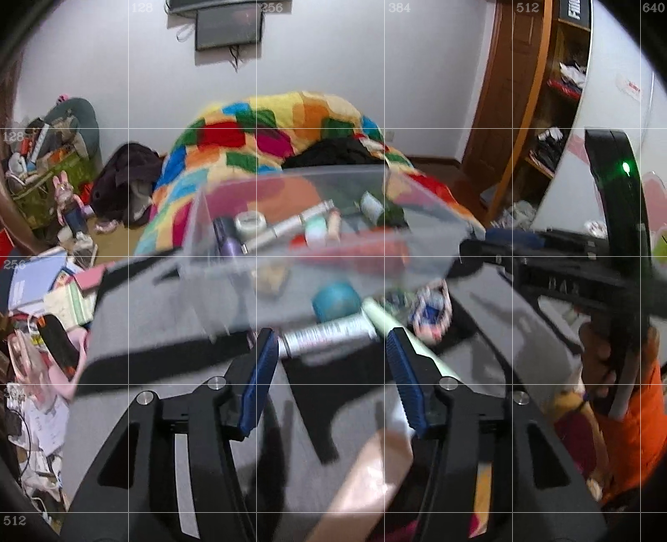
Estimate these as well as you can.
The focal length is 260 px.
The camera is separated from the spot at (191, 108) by 1204 mm.
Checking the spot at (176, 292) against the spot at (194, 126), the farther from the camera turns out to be the spot at (194, 126).
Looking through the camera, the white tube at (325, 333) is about 194 mm away.
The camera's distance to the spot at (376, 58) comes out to 1343 mm.
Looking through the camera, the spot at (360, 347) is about 200 mm away.
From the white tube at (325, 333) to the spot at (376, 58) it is 1952 mm.
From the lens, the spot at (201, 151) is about 636 mm away.
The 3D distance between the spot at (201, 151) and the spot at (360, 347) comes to 734 mm.
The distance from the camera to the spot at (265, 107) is 748 mm.
